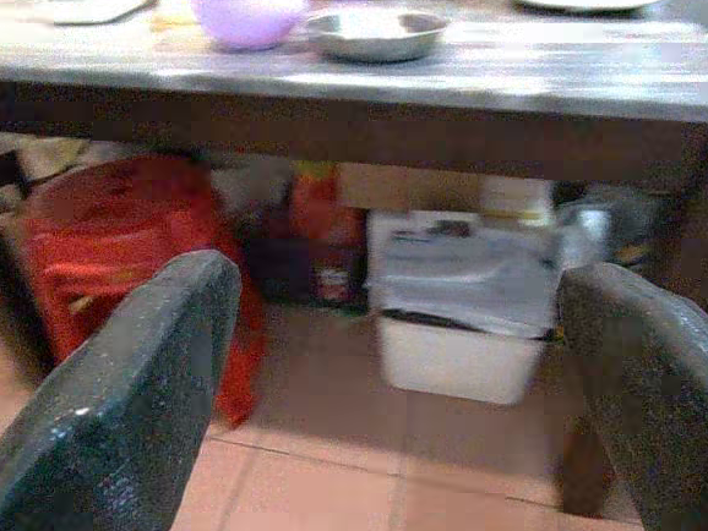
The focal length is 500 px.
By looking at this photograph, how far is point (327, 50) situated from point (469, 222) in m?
0.559

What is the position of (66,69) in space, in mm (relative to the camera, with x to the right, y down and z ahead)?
(-299, -205, 518)

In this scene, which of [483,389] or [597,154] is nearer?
[597,154]

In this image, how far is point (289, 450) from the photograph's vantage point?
96.1 centimetres

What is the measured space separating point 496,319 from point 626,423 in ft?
2.686

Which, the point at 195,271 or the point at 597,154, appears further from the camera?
the point at 597,154

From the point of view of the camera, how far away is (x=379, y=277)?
94.7 cm

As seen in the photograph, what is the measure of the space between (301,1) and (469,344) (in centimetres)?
64.2

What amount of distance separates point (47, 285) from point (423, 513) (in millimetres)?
726

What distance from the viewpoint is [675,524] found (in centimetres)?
6.8

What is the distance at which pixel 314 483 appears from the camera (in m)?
0.910

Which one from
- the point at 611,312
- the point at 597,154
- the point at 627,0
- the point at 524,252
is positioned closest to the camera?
the point at 611,312

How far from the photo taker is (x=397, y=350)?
0.992m

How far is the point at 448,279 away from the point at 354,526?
1.500 feet

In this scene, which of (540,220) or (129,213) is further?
(540,220)

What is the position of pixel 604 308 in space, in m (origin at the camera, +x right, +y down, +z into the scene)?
(0.043, 0.007, 0.084)

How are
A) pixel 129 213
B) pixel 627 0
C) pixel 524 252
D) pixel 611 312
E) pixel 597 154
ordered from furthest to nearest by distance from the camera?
pixel 524 252, pixel 129 213, pixel 627 0, pixel 597 154, pixel 611 312

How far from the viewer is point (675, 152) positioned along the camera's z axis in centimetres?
43.1

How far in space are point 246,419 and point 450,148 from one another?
2.469ft

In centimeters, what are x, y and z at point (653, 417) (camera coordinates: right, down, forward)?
(4.3, 2.2, 7.1)

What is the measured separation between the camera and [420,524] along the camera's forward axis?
84.6 centimetres

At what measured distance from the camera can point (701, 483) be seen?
6.3 cm

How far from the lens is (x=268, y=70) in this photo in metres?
0.493
